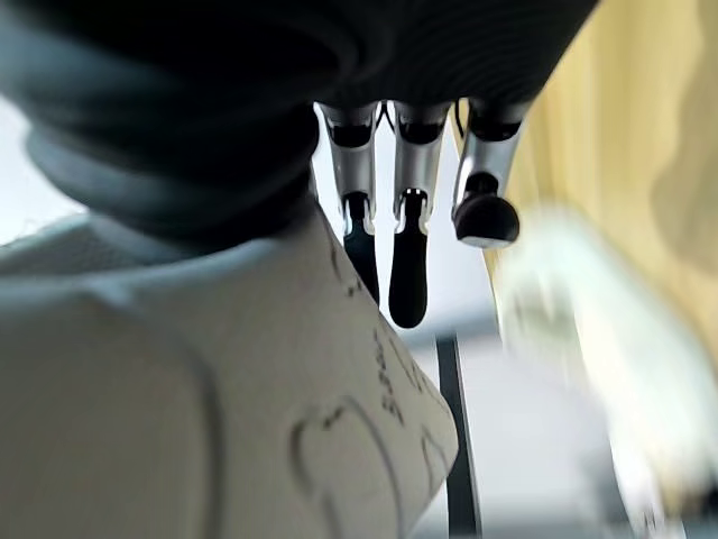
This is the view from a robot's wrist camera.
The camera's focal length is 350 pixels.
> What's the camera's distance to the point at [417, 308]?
approximately 14.8 cm
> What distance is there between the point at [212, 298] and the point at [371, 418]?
approximately 4.7 cm
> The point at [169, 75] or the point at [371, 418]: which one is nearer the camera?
the point at [169, 75]
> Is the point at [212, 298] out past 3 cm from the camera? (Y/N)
Y
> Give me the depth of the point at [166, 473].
approximately 3.8 cm
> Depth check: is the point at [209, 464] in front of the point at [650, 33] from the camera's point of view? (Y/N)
Y
